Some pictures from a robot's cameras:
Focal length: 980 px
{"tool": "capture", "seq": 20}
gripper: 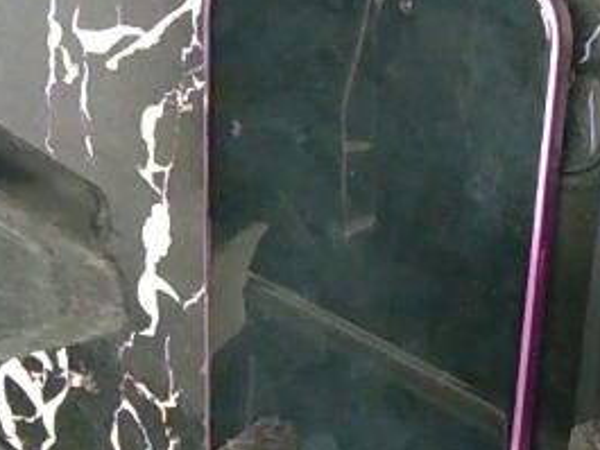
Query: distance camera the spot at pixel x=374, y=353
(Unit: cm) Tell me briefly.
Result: Around 19.4 cm.
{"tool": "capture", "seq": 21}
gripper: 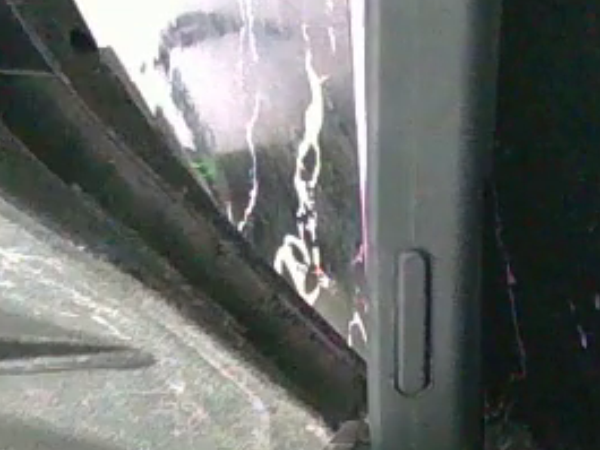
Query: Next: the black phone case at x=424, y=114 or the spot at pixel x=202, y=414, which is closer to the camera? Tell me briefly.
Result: Should be the black phone case at x=424, y=114.
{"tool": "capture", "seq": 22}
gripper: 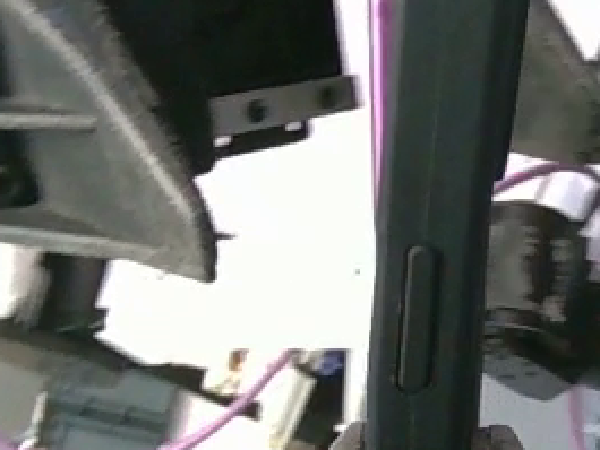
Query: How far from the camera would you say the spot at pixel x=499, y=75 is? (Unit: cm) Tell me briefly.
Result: It's 9.9 cm away.
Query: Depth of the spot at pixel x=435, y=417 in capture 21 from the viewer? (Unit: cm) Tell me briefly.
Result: 11.6 cm.
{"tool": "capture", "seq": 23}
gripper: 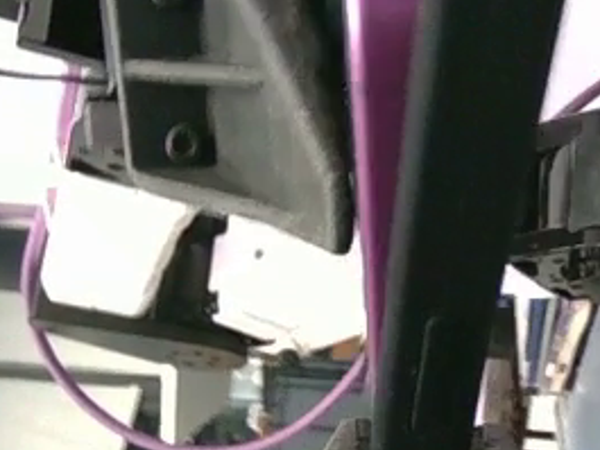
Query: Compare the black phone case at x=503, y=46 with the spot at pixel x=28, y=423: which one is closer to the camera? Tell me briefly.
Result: That's the black phone case at x=503, y=46.
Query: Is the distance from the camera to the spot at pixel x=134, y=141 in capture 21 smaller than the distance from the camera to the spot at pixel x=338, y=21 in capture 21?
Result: yes
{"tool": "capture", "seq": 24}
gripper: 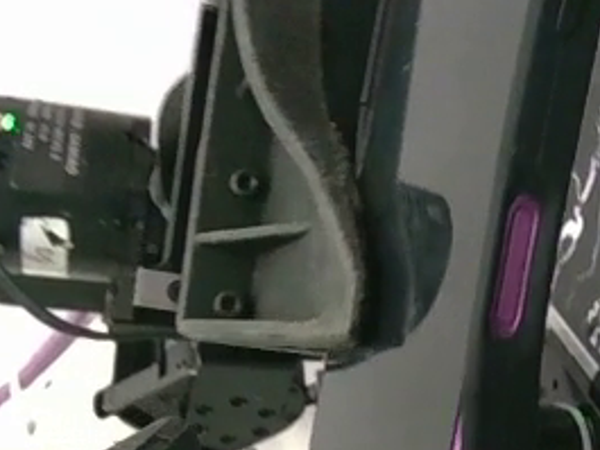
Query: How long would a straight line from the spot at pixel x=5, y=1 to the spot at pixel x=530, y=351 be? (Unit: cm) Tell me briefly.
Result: About 60.8 cm, straight-line.
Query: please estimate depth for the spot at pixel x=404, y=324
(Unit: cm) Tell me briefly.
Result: I'd say 16.2 cm.
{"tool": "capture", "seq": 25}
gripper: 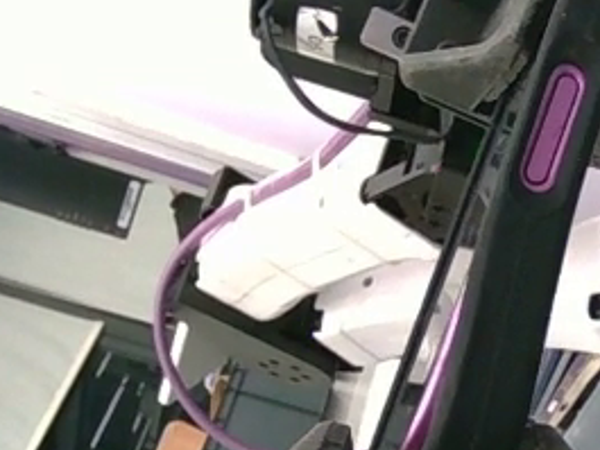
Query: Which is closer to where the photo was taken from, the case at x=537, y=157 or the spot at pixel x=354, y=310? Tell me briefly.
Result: The case at x=537, y=157, by the look of it.
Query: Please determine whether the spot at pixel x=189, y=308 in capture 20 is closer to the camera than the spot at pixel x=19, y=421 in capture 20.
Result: yes
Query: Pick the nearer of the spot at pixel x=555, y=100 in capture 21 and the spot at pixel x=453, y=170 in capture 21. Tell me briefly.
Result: The spot at pixel x=453, y=170 in capture 21 is closer to the camera.
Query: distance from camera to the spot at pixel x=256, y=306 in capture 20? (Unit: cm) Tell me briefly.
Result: Approximately 21.2 cm.
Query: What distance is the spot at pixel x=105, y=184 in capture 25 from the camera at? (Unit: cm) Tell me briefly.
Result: 104.0 cm from the camera.
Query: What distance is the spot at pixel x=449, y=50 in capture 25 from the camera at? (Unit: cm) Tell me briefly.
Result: That's 21.9 cm.
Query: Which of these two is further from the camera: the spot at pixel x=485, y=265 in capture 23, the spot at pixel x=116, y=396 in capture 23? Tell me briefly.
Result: Farther: the spot at pixel x=116, y=396 in capture 23
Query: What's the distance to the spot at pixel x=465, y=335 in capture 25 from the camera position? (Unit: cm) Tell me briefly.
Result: The camera is 15.3 cm from the spot at pixel x=465, y=335 in capture 25.
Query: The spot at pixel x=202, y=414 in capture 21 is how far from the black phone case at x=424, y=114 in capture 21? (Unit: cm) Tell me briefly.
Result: Approximately 7.1 cm.
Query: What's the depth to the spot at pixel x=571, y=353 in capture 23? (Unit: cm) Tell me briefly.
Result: 92.6 cm, roughly.
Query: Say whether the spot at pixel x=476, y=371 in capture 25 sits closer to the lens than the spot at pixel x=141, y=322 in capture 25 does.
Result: yes
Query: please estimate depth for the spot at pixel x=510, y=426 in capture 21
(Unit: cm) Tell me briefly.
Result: It's 13.7 cm away.
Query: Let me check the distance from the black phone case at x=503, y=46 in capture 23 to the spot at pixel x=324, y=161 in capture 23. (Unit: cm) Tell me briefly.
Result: I get 6.3 cm.
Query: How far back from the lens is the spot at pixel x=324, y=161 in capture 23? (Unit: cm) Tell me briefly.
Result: The camera is 14.6 cm from the spot at pixel x=324, y=161 in capture 23.
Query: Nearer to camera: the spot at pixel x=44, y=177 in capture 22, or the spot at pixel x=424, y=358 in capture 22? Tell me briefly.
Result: That's the spot at pixel x=424, y=358 in capture 22.
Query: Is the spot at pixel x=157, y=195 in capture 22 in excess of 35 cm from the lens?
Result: no
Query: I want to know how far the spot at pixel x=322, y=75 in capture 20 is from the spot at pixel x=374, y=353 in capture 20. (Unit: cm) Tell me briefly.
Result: About 5.4 cm apart.
